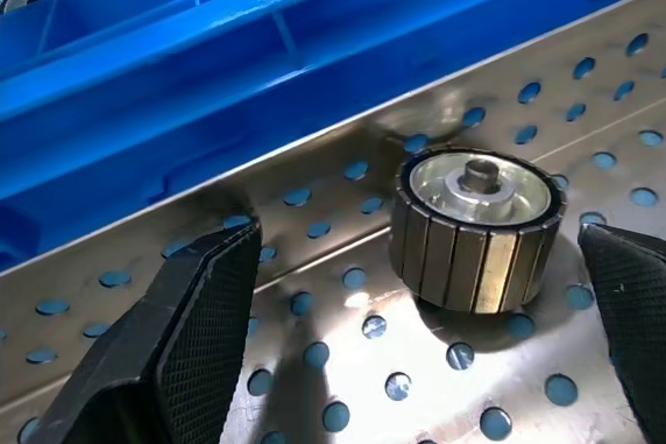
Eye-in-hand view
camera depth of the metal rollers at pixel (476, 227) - 8.5 centimetres
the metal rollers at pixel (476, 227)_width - 3.2 centimetres
